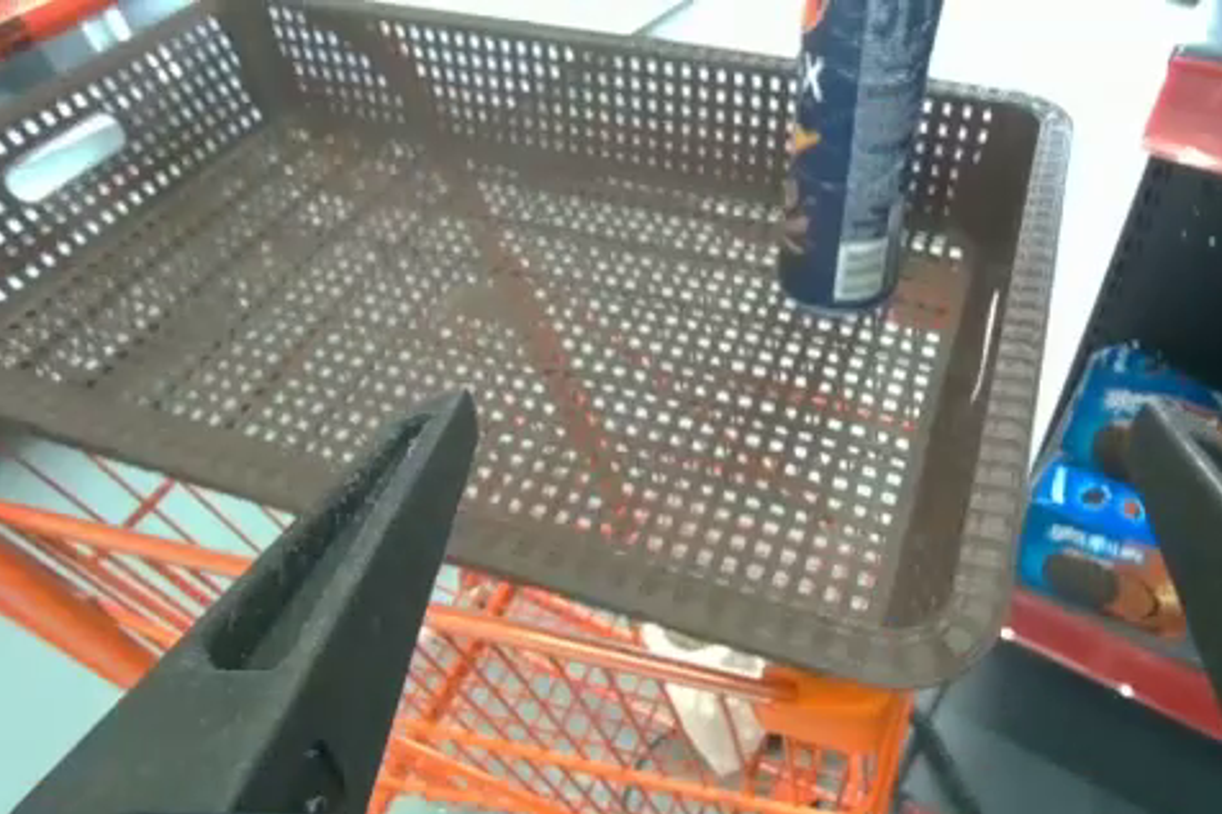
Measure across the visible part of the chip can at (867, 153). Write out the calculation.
Physical size ≈ 5.6 cm
Edge pixels: (788, 140), (913, 161)
Apparent size = sqrt((913 - 788)^2 + (161 - 140)^2) = 127 px
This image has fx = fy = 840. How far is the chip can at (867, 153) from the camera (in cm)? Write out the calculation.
Depth = focal length * physical size / apparent size = 840 * 5.6 / 127 = 37.0 cm
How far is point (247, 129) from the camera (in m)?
0.538
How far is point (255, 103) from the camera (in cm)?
54.1
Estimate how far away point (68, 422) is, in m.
0.304
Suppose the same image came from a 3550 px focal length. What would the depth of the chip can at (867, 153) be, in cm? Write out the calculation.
Depth = focal length * physical size / apparent size = 3550 * 5.6 / 127 = 156.5 cm
